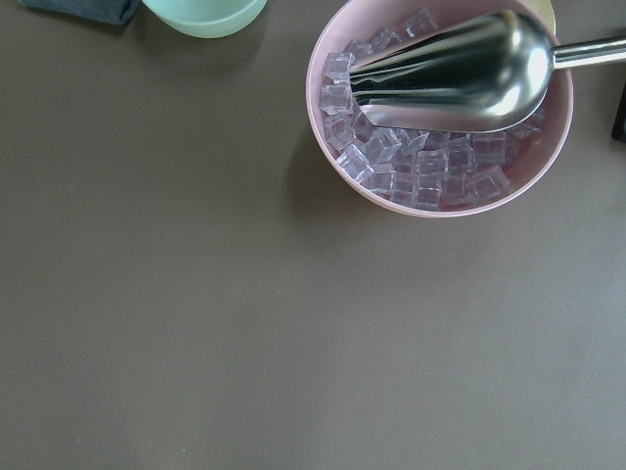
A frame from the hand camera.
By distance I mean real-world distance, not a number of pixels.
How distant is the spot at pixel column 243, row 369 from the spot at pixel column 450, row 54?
It's about 31 cm.

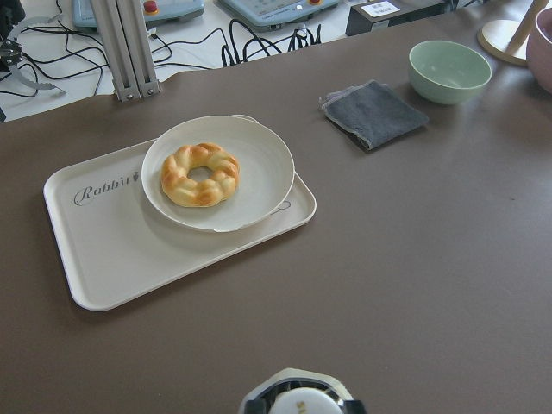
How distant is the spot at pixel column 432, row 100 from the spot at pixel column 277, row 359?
It's about 49 cm.

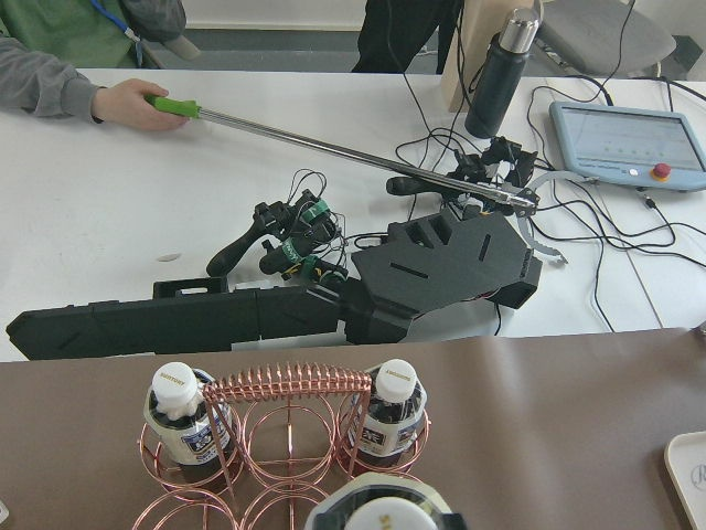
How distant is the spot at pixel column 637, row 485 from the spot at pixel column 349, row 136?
It's about 70 cm.

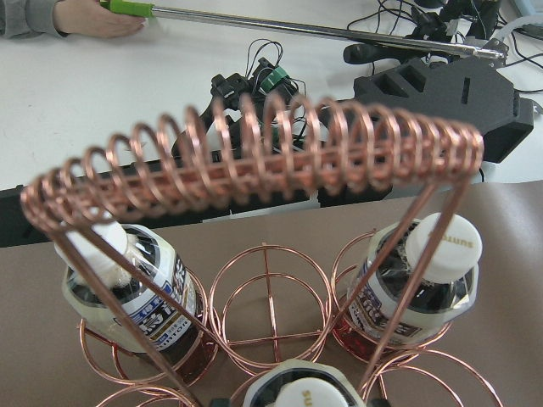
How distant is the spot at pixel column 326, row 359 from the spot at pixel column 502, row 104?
It's about 37 cm.

